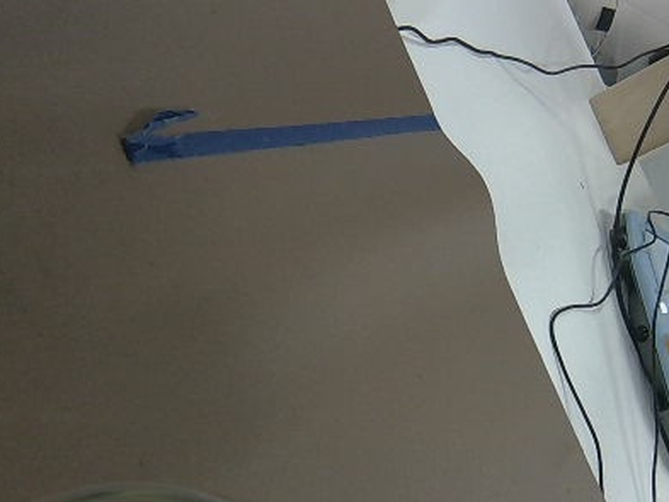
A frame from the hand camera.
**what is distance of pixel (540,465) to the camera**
The depth is 39.7 cm.

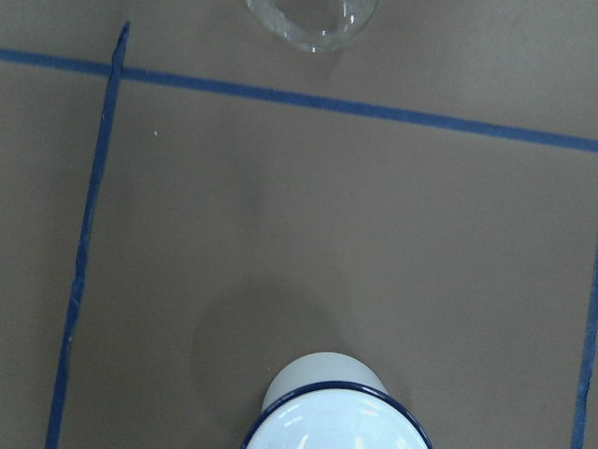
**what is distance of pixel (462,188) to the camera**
The depth is 33.5 cm.

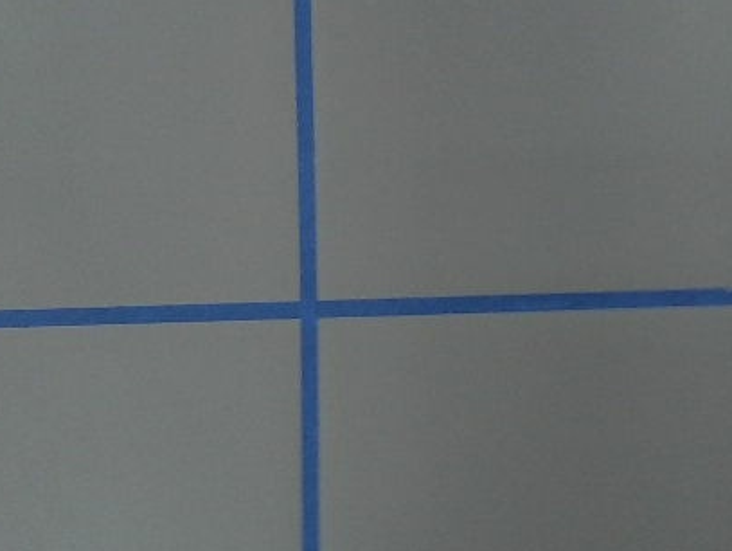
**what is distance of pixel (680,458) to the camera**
The depth is 45.4 cm.

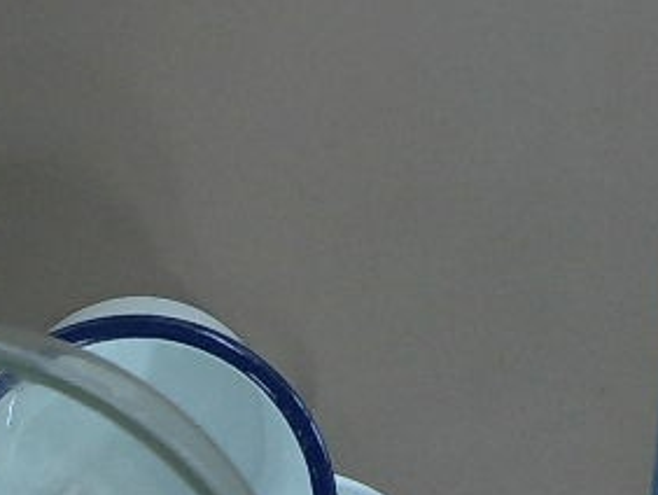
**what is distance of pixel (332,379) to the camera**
The depth is 40.2 cm.

